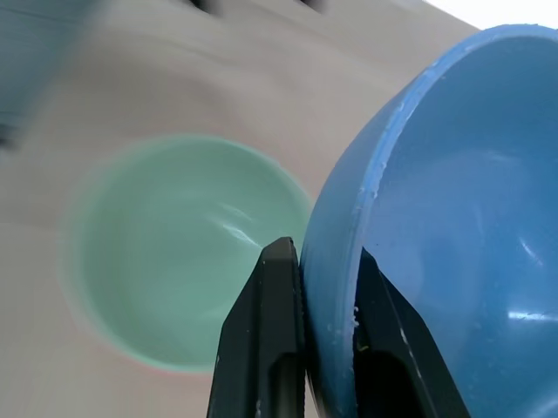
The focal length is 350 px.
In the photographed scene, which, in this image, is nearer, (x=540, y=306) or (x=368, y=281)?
(x=368, y=281)

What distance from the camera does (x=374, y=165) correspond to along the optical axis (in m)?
0.060

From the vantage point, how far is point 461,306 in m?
0.143

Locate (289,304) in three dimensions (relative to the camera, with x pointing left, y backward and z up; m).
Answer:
(-0.003, -0.064, -0.018)

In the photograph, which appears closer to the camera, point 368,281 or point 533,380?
point 368,281

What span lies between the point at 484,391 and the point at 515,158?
92 mm

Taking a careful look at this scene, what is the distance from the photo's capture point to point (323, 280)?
0.216 feet

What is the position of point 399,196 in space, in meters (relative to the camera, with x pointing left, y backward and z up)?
(-0.044, -0.120, 0.005)

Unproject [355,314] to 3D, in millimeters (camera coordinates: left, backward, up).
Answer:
(-15, -62, -19)

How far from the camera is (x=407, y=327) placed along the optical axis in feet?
0.200

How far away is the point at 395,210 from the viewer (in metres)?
0.121

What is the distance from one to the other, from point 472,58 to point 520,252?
4.29 inches

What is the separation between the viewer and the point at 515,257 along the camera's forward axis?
0.144 m

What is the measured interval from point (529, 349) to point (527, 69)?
0.118 metres

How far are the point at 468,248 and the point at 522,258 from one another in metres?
0.026

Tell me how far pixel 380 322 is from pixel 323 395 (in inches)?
0.69

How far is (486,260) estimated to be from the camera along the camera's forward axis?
0.144 m

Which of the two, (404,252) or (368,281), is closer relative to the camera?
(368,281)

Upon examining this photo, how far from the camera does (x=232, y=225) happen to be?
0.796ft

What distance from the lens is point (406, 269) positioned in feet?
0.425
